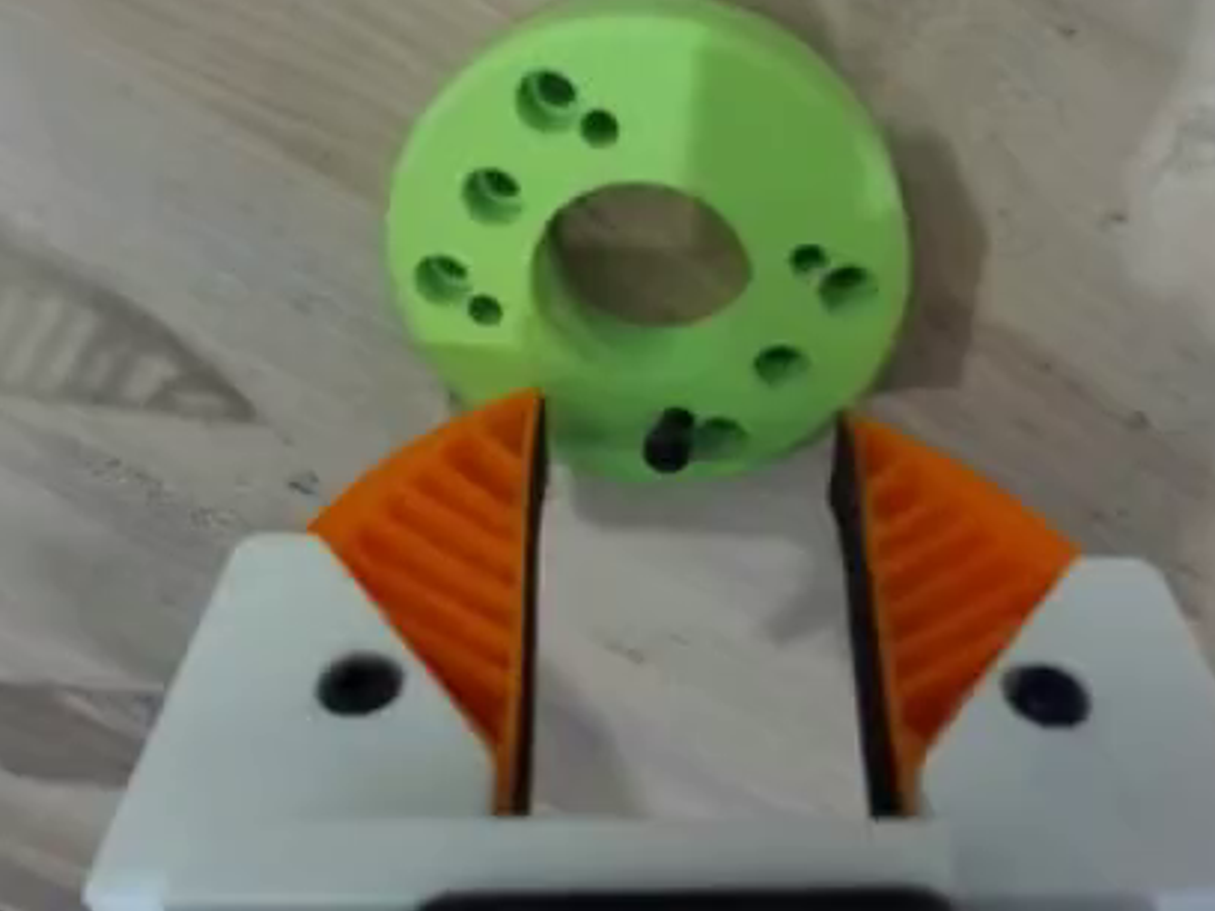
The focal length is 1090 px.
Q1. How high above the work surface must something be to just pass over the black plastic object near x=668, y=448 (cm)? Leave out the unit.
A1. 3.4

